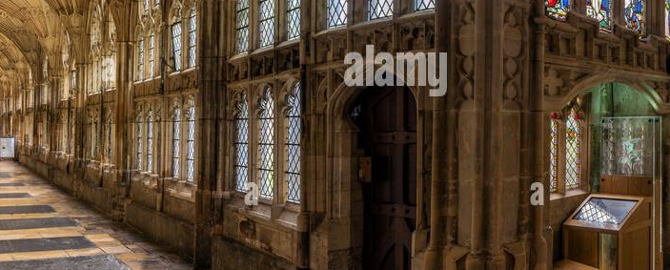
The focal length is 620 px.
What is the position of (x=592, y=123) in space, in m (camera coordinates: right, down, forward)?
(4.29, -0.19, 9.94)

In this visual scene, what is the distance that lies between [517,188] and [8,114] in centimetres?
5555

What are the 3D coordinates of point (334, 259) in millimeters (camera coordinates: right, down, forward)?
(7, 1782, 8956)

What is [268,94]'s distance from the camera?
1110 centimetres

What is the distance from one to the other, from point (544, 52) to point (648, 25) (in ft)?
12.7

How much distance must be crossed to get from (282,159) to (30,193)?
17723 millimetres

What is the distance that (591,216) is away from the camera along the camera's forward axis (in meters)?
8.65

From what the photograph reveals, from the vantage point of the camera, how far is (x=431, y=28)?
7.21 m

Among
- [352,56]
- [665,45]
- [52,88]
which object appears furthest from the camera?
[52,88]

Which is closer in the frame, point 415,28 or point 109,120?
point 415,28

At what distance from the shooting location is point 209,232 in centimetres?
1225

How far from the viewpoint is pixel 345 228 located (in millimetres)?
9028

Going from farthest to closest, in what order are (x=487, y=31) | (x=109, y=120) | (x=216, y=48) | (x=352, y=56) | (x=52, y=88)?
(x=52, y=88), (x=109, y=120), (x=216, y=48), (x=352, y=56), (x=487, y=31)

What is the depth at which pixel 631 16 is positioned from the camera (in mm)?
9613

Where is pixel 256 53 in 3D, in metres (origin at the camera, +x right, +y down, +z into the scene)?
(-1.37, -1.46, 11.24)

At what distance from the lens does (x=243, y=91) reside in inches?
465

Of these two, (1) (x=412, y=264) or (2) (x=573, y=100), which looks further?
(2) (x=573, y=100)

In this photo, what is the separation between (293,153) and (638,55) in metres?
5.78

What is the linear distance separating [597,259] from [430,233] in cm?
310

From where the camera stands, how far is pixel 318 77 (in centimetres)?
921

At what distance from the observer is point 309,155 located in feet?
30.4

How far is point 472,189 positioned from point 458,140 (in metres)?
0.55

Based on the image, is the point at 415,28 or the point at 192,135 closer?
the point at 415,28
